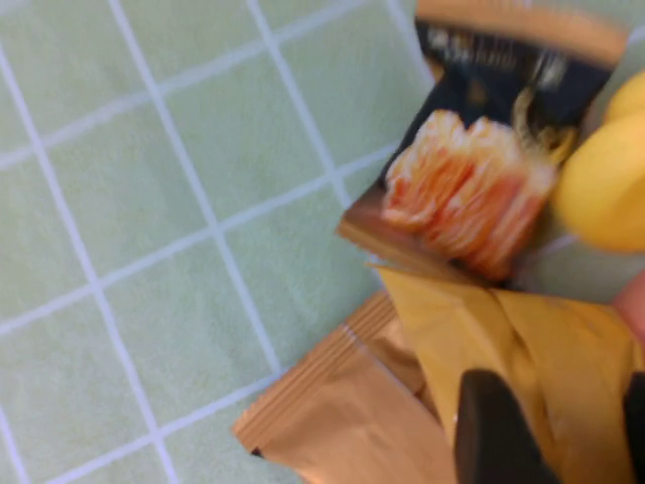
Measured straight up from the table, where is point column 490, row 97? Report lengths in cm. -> 2.6
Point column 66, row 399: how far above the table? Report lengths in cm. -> 0.0
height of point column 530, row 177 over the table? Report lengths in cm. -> 2.5
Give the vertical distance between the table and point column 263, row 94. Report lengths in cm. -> 0.0
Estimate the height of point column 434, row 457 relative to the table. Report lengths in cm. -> 1.9
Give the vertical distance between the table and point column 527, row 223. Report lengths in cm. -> 2.2
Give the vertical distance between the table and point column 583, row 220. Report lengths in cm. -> 2.0
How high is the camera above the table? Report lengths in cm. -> 18.7
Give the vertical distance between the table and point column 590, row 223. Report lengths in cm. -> 2.0
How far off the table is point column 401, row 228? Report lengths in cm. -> 1.6
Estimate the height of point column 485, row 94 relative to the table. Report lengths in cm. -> 2.6
